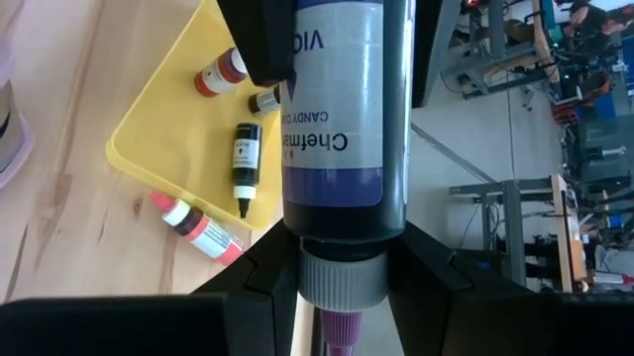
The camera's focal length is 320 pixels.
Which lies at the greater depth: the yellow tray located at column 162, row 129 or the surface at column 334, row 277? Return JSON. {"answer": "yellow tray located at column 162, row 129"}
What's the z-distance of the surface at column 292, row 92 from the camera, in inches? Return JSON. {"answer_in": 3.1}
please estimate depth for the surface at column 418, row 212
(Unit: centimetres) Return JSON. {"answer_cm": 249.7}
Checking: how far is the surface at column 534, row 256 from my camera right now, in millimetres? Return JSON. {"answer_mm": 2576}
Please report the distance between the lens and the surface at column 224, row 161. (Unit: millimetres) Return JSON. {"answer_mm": 417}
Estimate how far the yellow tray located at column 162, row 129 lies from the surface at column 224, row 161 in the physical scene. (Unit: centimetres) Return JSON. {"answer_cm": 8.3}
